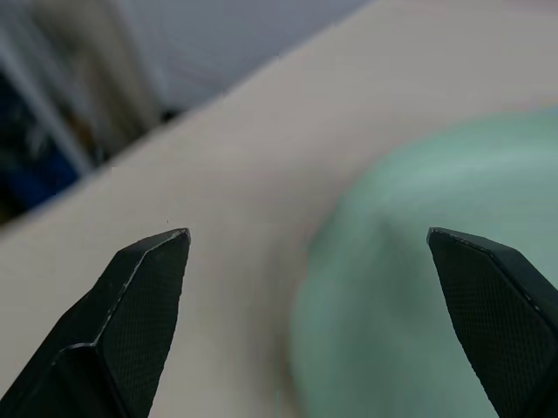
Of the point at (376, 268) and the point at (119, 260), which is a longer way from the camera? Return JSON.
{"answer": "point at (376, 268)"}
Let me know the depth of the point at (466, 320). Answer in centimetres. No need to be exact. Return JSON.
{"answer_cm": 8}
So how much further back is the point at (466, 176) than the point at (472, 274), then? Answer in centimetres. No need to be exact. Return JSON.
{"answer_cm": 9}
